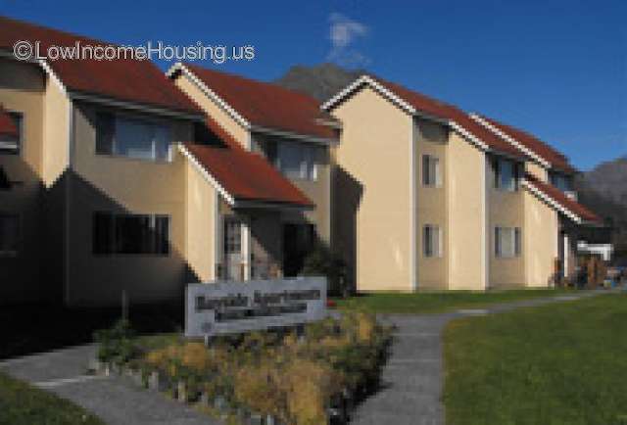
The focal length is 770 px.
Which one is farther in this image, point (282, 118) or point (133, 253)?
point (282, 118)

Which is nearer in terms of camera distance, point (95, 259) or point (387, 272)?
point (95, 259)

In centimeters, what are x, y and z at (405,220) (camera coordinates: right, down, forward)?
(367, 33, 3100)

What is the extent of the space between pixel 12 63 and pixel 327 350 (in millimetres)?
13505

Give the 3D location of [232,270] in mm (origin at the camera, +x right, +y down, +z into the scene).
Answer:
(-2521, 1818, 24109)

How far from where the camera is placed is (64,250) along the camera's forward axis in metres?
20.6

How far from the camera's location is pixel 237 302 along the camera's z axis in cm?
1279

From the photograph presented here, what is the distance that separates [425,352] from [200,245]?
10.5m

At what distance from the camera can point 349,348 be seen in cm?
1222

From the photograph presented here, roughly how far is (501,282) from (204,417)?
25837 mm

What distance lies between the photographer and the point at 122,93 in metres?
21.9

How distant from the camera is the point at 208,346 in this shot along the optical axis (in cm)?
1216

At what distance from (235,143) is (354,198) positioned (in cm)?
739

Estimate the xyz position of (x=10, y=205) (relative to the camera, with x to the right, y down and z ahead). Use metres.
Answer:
(-8.11, -0.20, 20.69)

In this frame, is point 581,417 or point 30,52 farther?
point 30,52

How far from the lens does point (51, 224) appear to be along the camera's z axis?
21.1 m

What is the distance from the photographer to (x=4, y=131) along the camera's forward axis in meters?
13.6

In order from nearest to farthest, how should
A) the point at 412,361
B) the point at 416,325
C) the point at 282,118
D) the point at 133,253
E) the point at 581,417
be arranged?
the point at 581,417 → the point at 412,361 → the point at 416,325 → the point at 133,253 → the point at 282,118

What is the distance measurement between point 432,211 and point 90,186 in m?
15.5

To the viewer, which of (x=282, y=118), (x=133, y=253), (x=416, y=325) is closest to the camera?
(x=416, y=325)

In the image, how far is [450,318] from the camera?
67.6 ft

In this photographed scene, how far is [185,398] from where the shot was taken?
10031mm

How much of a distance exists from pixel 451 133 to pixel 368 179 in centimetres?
423
